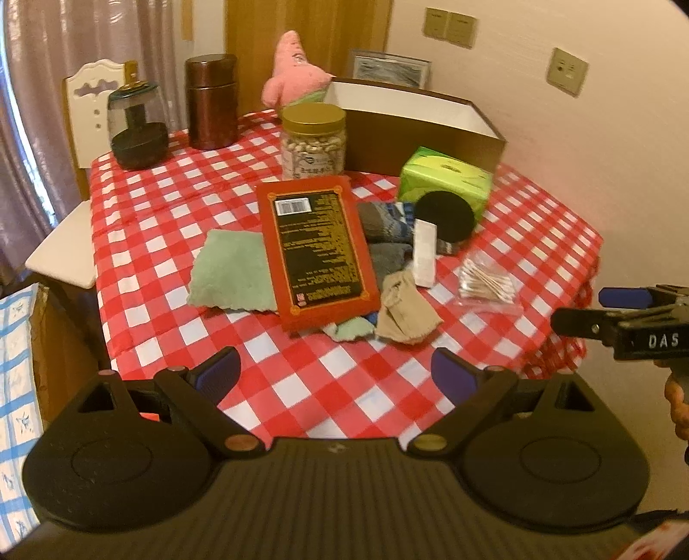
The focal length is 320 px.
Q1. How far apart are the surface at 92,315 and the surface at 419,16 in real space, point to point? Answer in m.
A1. About 1.583 m

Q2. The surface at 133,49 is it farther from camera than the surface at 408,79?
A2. Yep

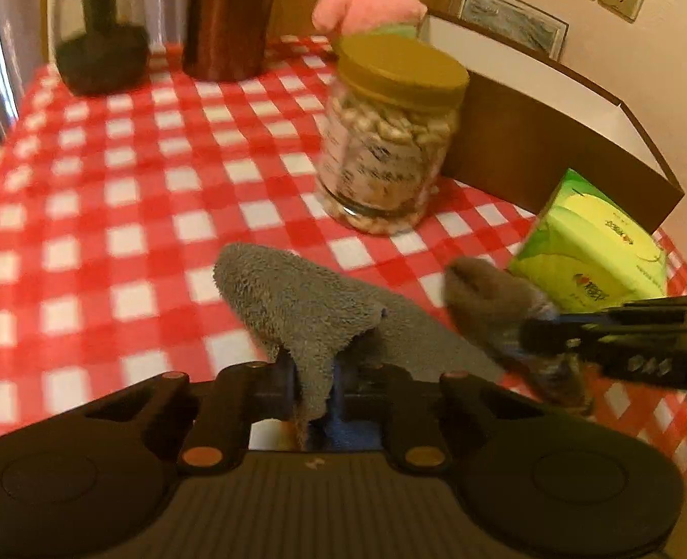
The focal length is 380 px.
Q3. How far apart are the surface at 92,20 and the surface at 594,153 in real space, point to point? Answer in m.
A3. About 0.558 m

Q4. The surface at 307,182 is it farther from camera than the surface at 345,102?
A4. Yep

